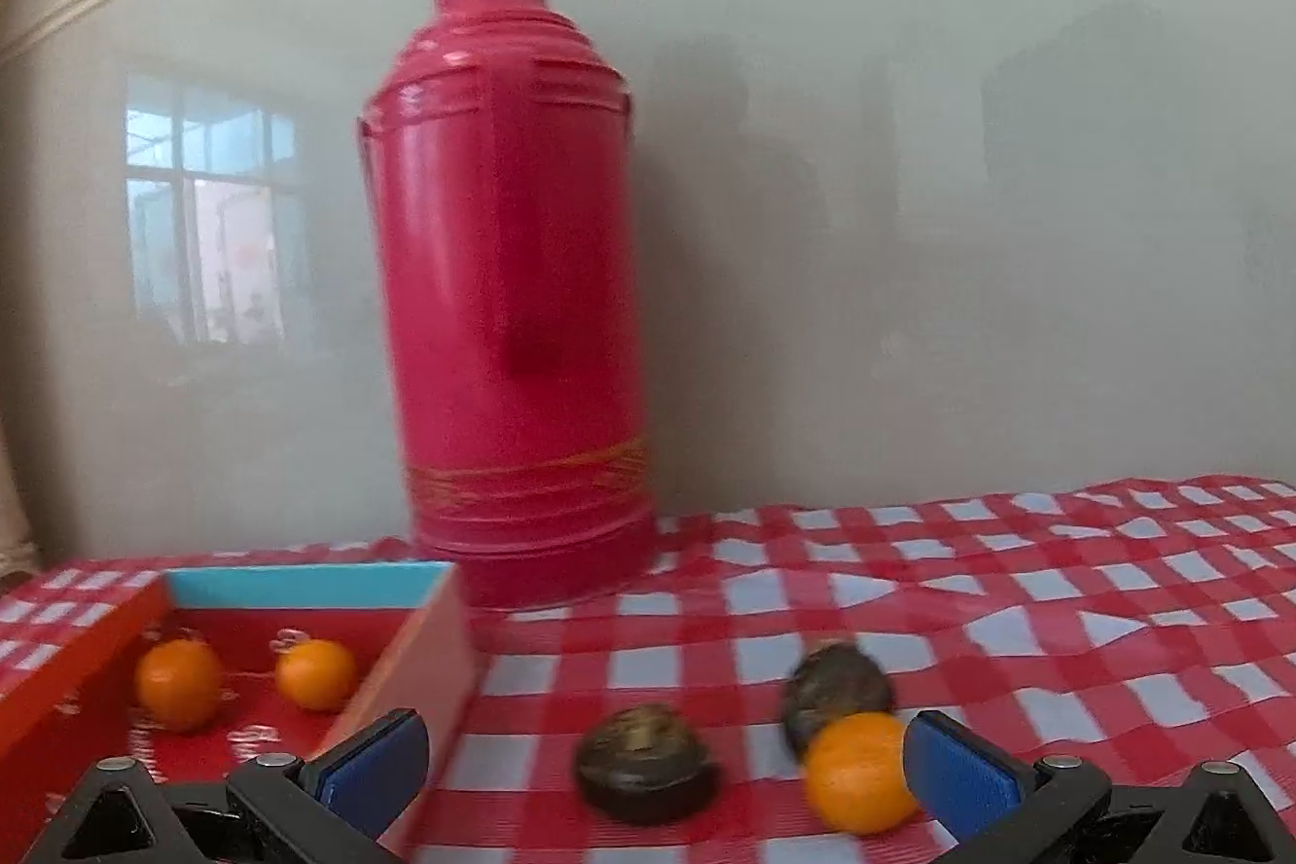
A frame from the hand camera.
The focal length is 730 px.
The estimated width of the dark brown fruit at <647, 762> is 43 mm.
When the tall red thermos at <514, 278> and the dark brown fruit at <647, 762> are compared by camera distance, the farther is the tall red thermos.
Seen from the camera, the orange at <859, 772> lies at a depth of 198 mm.
